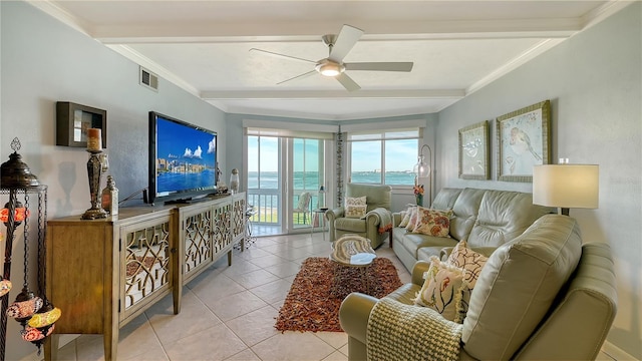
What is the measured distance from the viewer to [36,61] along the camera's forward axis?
5.95 feet

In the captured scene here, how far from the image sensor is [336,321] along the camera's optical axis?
2340 mm

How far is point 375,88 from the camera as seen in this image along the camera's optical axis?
13.0ft

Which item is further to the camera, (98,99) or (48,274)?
(98,99)

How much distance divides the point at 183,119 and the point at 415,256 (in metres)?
3.31

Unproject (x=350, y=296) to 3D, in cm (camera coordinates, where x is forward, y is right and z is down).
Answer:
(147, 15, 60)

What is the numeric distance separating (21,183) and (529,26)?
3.45 meters

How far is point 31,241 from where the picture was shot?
5.91ft

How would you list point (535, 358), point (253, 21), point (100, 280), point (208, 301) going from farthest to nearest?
point (208, 301), point (253, 21), point (100, 280), point (535, 358)

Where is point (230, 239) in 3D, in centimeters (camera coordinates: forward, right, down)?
(366, -118, 76)

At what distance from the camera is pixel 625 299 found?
75.2 inches

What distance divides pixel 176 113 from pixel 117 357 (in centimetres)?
264

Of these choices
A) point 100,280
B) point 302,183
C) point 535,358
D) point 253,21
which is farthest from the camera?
point 302,183

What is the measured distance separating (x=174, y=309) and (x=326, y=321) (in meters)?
1.36

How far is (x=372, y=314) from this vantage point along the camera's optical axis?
4.25ft

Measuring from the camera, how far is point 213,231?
314 cm

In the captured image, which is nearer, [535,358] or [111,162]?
[535,358]

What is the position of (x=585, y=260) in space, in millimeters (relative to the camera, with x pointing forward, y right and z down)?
(1139, 1069, 322)

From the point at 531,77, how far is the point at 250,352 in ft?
11.5

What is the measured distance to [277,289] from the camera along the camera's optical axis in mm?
2998

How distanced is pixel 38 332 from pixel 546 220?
2.71 metres

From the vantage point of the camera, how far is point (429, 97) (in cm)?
409
